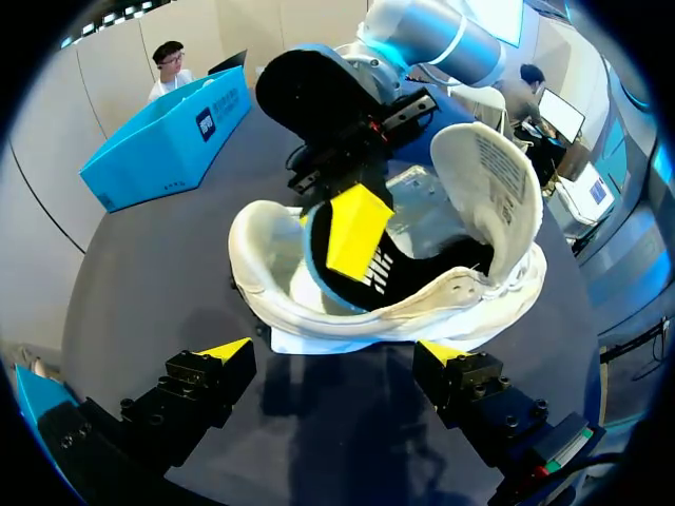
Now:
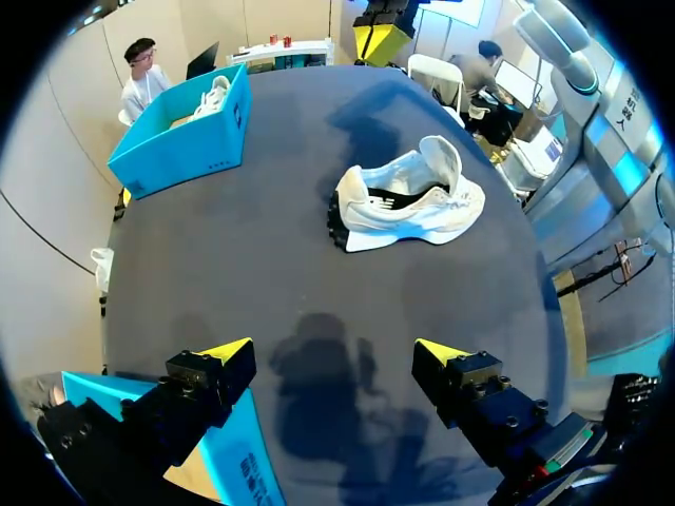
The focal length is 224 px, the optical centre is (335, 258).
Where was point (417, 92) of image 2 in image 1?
[453, 108]
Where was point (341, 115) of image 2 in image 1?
hidden
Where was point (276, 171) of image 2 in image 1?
[230, 199]
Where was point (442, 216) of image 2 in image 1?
[463, 318]
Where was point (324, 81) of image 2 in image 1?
hidden
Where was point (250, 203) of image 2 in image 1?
[185, 243]
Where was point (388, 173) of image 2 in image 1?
hidden
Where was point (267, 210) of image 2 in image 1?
[197, 256]
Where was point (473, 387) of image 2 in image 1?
on the gripper
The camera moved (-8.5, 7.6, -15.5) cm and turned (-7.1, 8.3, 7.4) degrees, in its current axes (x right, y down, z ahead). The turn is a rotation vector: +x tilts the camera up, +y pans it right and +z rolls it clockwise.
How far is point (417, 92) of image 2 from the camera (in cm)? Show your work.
Same point in image 1: (453, 108)
Lens distortion: too large to triangulate
Estimated depth ≈ 61.9 cm
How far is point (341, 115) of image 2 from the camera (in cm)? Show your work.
Same point in image 1: hidden, so can't triangulate
Estimated depth ≈ 50.0 cm
